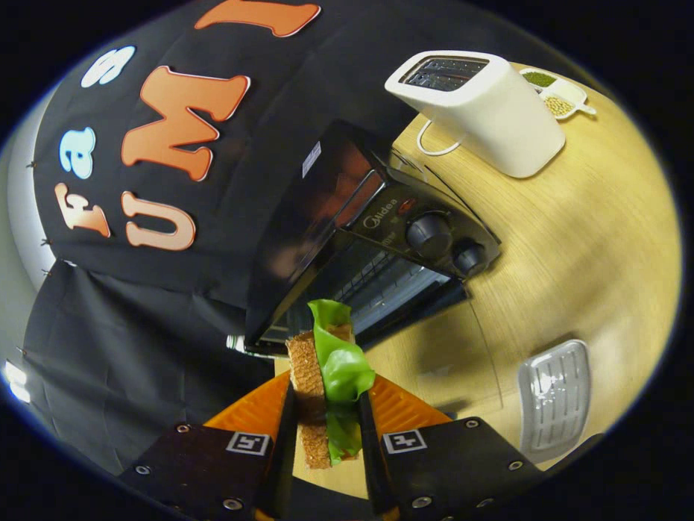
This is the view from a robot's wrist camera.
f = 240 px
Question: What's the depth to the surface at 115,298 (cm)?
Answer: 76 centimeters.

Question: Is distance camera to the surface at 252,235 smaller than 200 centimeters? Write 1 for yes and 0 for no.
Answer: 1

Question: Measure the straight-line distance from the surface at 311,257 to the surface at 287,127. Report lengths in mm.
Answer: 491 millimeters.

